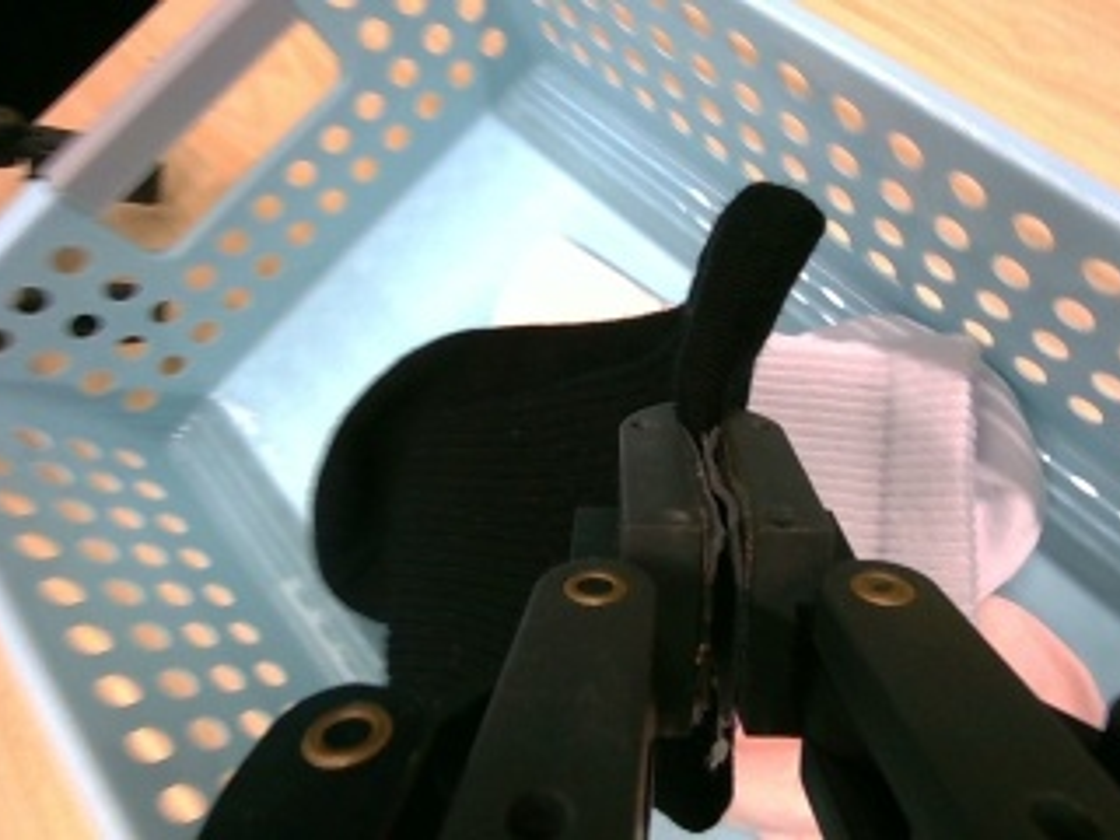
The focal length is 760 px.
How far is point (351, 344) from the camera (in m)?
0.253
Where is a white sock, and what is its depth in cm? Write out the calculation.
Pixel: (887, 435)
Endpoints: (831, 327), (1007, 576)
Apparent span = √((1007 − 831)² + (576 − 327)²) = 305 px
Physical span ≈ 7.4 cm
Depth = focal length × physical span ÷ apparent span = 760 × 7.4 ÷ 305 = 18.4 cm
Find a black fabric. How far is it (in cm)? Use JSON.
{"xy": [484, 456], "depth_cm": 18.8}
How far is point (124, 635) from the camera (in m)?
0.177
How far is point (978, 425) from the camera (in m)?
0.182
